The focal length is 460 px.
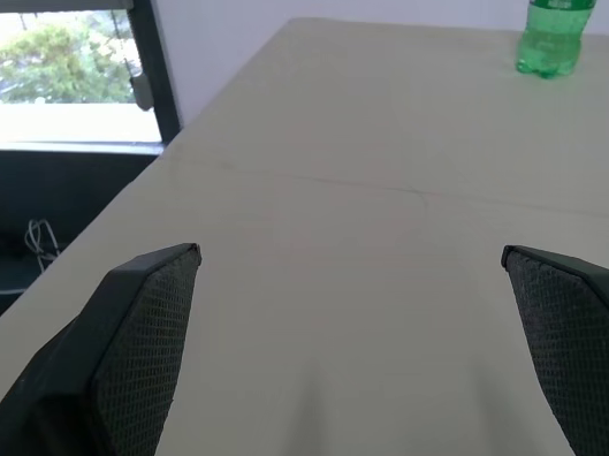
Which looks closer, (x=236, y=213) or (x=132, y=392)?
(x=132, y=392)

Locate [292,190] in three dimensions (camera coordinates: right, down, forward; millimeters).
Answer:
(-9, -28, 340)

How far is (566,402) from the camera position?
0.078 m

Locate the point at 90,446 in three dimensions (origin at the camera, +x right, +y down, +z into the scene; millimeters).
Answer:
(-28, 29, 59)

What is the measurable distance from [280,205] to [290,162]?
0.194 ft

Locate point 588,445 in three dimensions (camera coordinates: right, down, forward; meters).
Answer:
(0.046, 0.035, 0.072)

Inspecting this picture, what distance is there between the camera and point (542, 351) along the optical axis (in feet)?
0.287

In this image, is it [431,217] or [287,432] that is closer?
[287,432]

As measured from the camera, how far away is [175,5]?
905 millimetres

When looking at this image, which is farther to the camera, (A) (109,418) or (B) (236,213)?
(B) (236,213)

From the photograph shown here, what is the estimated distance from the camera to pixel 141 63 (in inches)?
39.88

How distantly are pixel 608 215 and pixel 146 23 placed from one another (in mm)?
923

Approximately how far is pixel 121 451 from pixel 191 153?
34.2 cm

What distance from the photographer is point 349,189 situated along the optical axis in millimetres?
337

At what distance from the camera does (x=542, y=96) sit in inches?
18.55

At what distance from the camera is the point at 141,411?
69 millimetres

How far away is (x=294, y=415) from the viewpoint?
0.639 ft

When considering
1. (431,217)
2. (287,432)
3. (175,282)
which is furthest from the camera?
(431,217)

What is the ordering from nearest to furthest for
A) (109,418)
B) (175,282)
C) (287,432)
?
(109,418) → (175,282) → (287,432)

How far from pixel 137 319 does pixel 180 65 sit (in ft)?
3.357

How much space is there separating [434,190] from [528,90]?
244mm

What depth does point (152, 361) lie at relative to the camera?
0.243 ft
